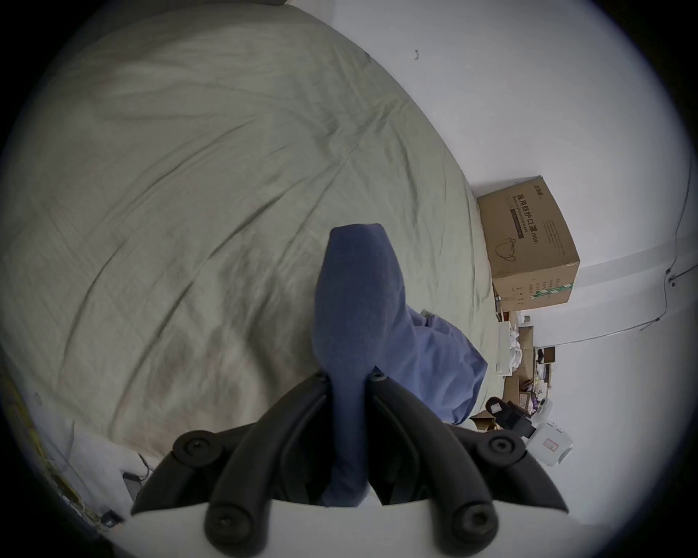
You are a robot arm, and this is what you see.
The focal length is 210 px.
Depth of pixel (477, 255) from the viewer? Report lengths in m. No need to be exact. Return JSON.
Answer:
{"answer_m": 0.67}
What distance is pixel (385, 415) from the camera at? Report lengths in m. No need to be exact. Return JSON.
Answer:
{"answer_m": 0.06}
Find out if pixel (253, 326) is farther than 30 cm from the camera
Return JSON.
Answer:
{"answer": false}
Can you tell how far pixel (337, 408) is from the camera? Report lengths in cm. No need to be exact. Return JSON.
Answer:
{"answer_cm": 8}
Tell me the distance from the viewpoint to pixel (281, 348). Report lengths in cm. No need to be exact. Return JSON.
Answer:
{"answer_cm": 14}
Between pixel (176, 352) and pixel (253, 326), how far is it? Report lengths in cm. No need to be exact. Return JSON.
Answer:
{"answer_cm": 6}
